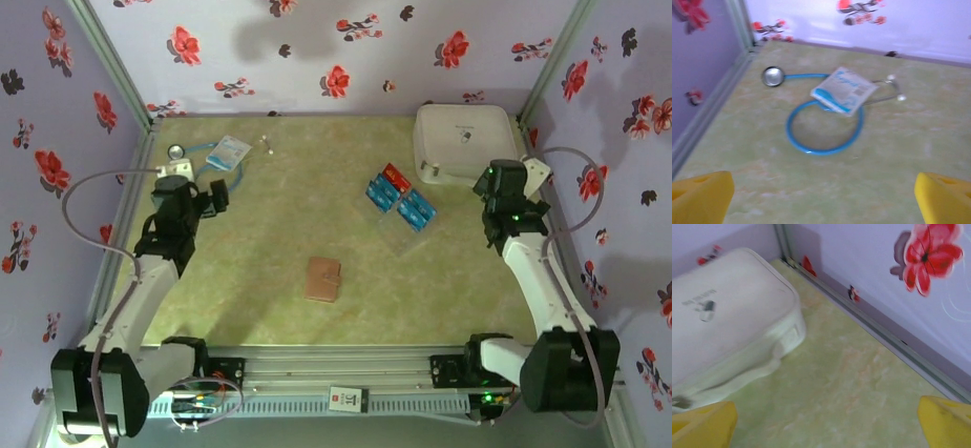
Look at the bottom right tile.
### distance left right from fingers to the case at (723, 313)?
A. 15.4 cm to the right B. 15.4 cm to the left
B

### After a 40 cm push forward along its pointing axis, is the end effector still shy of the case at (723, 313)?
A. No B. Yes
A

